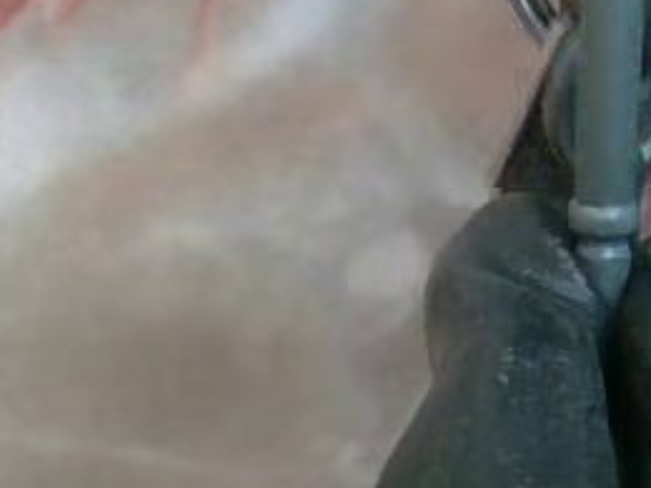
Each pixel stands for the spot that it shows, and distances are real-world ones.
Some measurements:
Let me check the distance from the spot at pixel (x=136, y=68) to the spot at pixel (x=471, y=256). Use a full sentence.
Between the spot at pixel (x=136, y=68) and the spot at pixel (x=471, y=256), the distance is 13.1 cm.
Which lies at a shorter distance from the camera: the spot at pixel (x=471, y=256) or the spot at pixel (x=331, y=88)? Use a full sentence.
Of the spot at pixel (x=331, y=88) and the spot at pixel (x=471, y=256), the one nearer the lens is the spot at pixel (x=471, y=256).
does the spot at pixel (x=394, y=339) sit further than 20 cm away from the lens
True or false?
true
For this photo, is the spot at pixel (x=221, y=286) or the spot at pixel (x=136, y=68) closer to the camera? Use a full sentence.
Comparing how far the spot at pixel (x=221, y=286) and the spot at pixel (x=136, y=68) are from the camera, the nearer is the spot at pixel (x=136, y=68).
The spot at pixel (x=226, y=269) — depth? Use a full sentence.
In camera coordinates, the spot at pixel (x=226, y=269) has a depth of 23.7 cm.
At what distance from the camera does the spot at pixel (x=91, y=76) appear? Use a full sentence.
The photo places the spot at pixel (x=91, y=76) at a depth of 20.1 cm.
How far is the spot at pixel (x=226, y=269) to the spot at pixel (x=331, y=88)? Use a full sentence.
A straight line from the spot at pixel (x=226, y=269) to the spot at pixel (x=331, y=88) would be 4.7 cm long.
